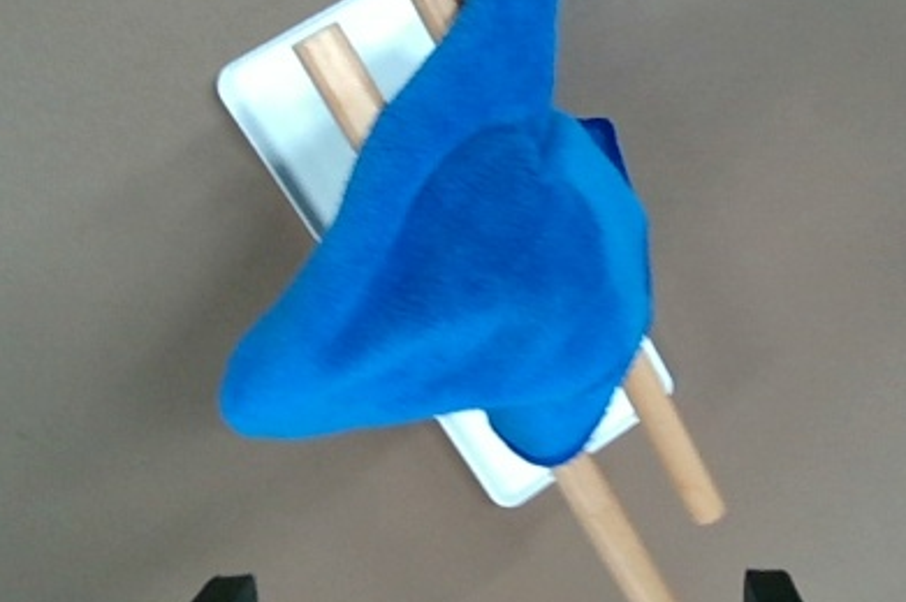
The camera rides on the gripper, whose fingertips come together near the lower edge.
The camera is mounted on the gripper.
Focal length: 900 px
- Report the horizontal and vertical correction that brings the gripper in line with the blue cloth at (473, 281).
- Left by 1 cm and up by 5 cm
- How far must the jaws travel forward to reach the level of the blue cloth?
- About 8 cm
